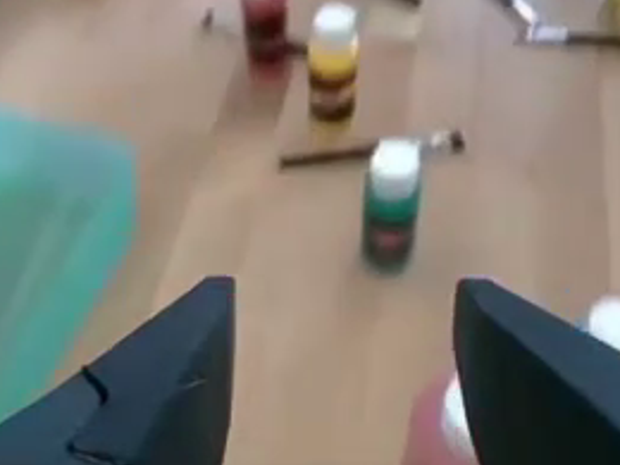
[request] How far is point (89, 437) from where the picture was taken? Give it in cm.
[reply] ~6.2 cm
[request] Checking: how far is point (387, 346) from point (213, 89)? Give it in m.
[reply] ~0.249 m
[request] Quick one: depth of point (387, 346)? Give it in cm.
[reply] ~47.7 cm
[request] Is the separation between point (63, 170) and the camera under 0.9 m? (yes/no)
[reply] Yes
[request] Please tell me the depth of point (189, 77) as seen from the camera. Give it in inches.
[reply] ~23.8 in
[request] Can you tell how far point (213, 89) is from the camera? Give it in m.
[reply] ~0.597 m
